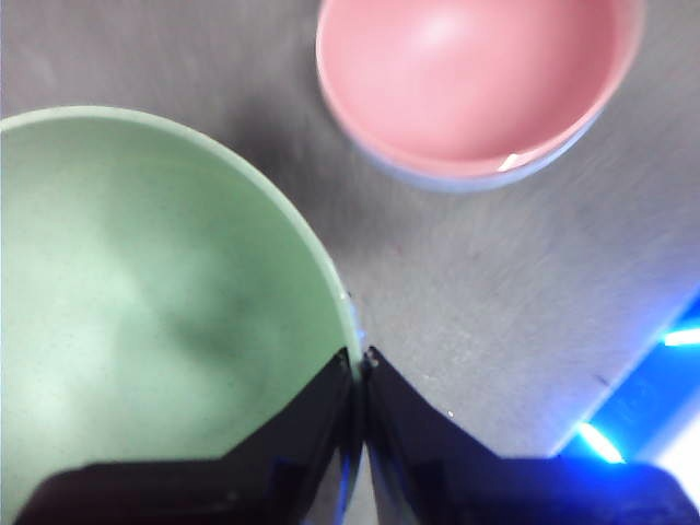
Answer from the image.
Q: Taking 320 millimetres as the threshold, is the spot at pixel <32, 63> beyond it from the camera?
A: yes
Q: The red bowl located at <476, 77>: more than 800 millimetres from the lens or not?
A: no
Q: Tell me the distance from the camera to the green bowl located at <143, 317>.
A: The camera is 173 millimetres from the green bowl located at <143, 317>.
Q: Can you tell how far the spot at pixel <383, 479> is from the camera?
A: Roughly 96 millimetres.
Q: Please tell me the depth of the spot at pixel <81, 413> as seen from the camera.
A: The depth is 167 millimetres.
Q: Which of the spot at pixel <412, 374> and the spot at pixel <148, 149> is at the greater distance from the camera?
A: The spot at pixel <412, 374> sits farther back.
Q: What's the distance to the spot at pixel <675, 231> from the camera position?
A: It's 306 millimetres away.
